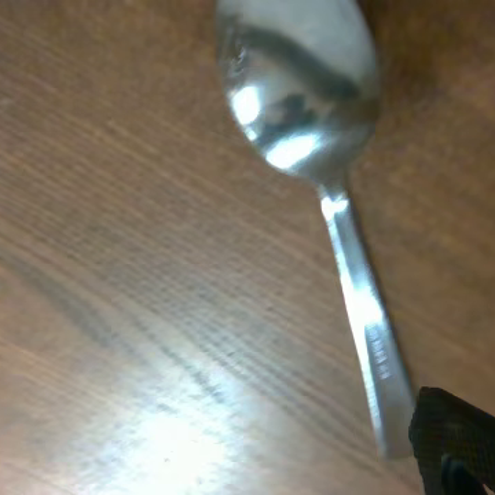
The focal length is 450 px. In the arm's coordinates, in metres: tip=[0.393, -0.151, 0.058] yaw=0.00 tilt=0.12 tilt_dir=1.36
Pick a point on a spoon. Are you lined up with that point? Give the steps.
Spoon: at (296, 46)
Going straight down, the gripper lands at: (191, 285)
Error right in the image ≈ 0.028 m
Error up in the image ≈ 0.077 m
Image right, in the arm's axes = (cos(yaw), sin(yaw)) = (cos(0.00), sin(0.00)) = (1.000, 0.000)
Image up, in the arm's axes = (-sin(yaw), cos(yaw)) = (0.000, 1.000)
Move = error right × image right + error up × image up = 0.028 × (1.000, 0.000) + 0.077 × (0.000, 1.000) = (0.028, 0.077) m
New position = tip + move = (0.393, -0.151) + (0.028, 0.077) = (0.421, -0.074) m
Distance to move = √(0.028² + 0.077²) = 0.082 m
Lined up (within 0.02 m)? 0.082 ≥ 0.02, so no
